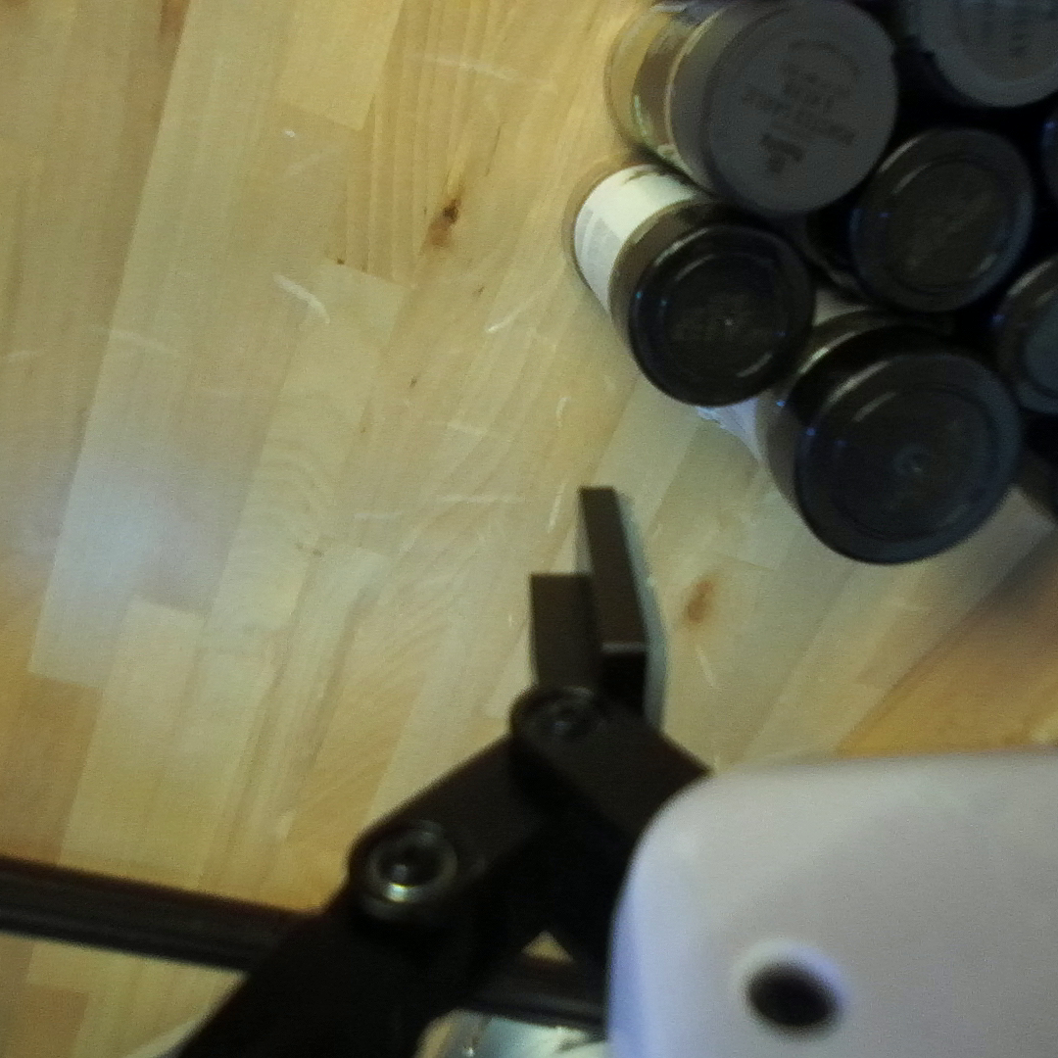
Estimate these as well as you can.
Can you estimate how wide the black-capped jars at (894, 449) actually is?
0.058 m

